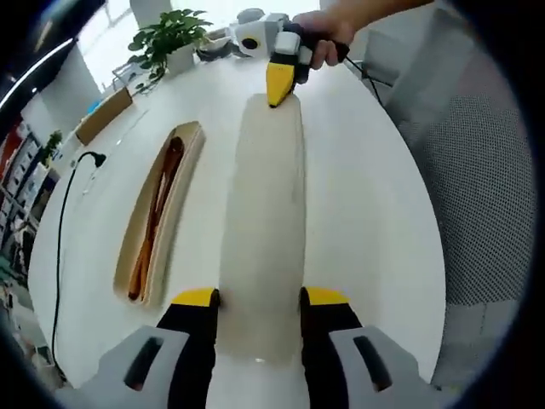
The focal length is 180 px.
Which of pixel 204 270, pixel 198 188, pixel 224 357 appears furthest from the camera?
pixel 198 188

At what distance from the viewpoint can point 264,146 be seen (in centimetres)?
13.6

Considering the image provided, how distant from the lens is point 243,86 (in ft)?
1.062

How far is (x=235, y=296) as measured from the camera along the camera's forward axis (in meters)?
0.099

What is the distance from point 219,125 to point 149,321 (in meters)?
0.266

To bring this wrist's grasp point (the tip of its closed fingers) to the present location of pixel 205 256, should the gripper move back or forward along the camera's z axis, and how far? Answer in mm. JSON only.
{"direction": "forward", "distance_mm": 21}

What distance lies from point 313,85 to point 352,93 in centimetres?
7.8

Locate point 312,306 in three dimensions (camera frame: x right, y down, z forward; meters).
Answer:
(0.025, 0.053, 0.084)

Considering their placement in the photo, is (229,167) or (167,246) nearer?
(167,246)

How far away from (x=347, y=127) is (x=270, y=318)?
0.233 meters

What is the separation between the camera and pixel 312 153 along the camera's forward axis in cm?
18.8

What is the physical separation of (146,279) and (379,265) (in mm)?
204

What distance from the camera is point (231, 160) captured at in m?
0.200

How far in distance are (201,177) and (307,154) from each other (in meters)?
0.121

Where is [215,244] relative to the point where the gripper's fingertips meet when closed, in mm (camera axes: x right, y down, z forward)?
(-42, -18, 26)

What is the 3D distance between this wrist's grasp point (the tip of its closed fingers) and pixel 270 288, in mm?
27

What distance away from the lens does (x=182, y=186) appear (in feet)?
0.601

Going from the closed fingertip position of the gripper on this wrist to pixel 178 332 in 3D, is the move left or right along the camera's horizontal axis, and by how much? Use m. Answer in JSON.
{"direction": "left", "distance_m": 0.036}

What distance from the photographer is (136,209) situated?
0.159m

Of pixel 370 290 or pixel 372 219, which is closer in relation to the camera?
pixel 370 290

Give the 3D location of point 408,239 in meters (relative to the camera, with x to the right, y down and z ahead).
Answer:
(0.129, 0.030, 0.124)

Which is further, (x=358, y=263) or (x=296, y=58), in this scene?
(x=296, y=58)

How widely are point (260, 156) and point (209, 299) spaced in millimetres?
103

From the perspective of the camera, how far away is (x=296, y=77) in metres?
0.182

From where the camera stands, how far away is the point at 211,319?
3.08 inches

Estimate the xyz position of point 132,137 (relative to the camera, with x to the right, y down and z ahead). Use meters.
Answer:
(-0.306, -0.157, 0.307)

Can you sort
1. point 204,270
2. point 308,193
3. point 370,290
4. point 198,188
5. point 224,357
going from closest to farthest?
1. point 224,357
2. point 370,290
3. point 204,270
4. point 308,193
5. point 198,188
